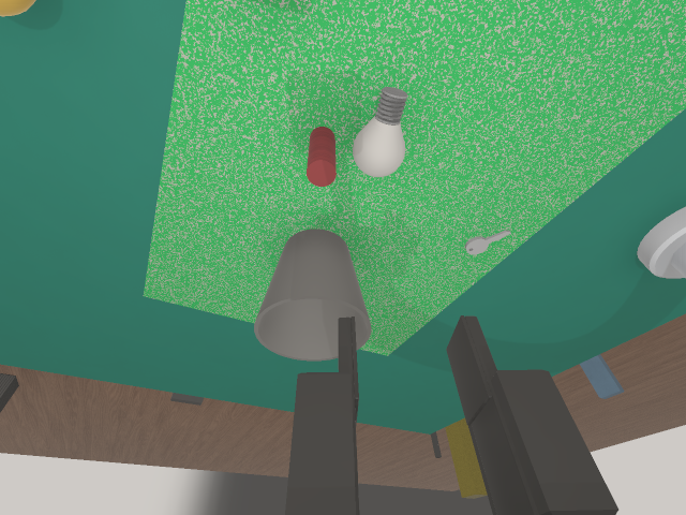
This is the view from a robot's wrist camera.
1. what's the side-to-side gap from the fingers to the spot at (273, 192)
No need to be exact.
8 cm left
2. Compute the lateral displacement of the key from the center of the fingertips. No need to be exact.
12 cm right
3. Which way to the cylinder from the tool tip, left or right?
left
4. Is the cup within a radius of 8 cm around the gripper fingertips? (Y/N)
N
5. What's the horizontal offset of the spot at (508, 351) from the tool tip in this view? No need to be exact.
22 cm right
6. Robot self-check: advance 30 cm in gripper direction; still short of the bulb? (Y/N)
N
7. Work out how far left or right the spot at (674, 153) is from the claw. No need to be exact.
24 cm right
